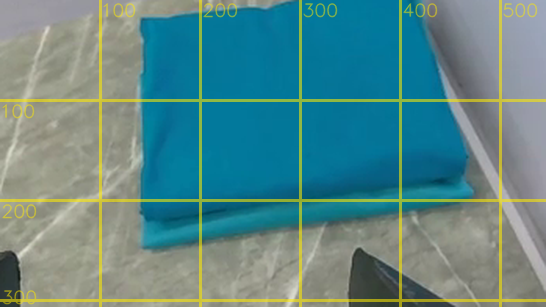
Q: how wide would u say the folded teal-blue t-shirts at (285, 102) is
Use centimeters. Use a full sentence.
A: Width-wise, the folded teal-blue t-shirts at (285, 102) comes in at 22.4 cm.
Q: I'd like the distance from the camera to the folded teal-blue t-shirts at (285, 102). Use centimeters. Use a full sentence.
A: The distance between the lens and the folded teal-blue t-shirts at (285, 102) is 46.6 cm.
